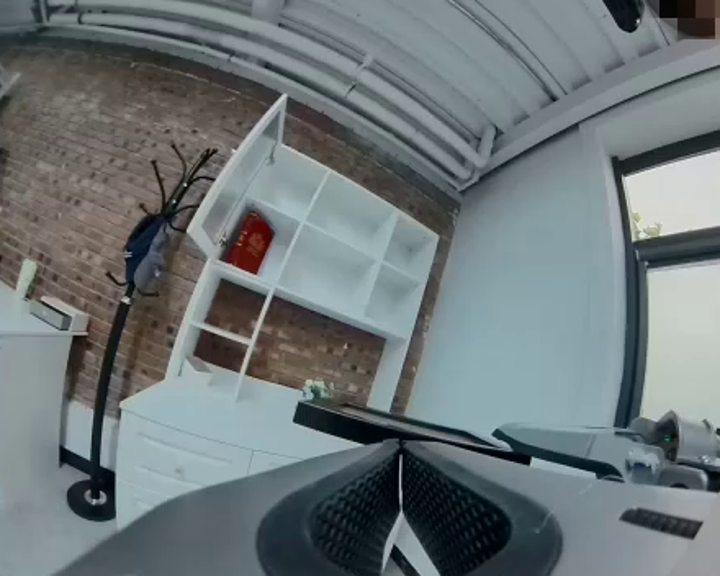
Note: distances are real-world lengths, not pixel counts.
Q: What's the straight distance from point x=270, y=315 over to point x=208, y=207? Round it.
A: 28 inches
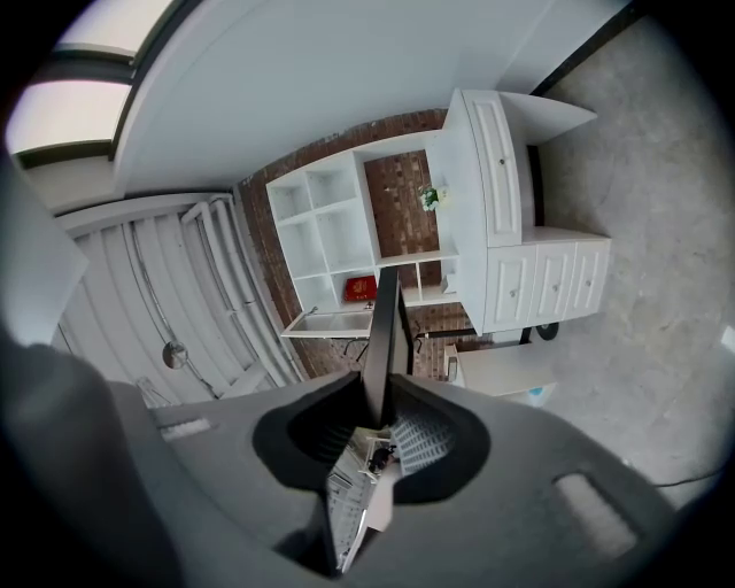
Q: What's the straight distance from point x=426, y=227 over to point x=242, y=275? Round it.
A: 68 inches
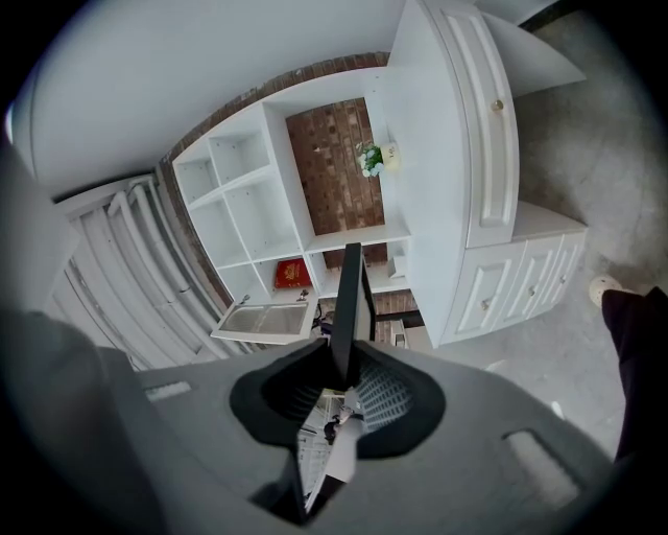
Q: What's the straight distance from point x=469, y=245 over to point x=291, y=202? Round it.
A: 28 inches
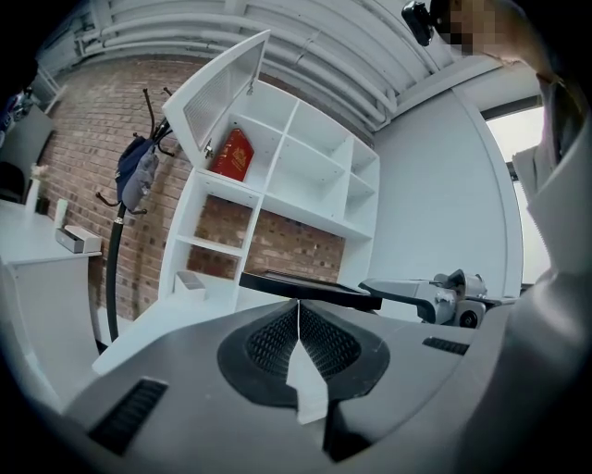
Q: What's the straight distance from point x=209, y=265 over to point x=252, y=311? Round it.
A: 32 inches
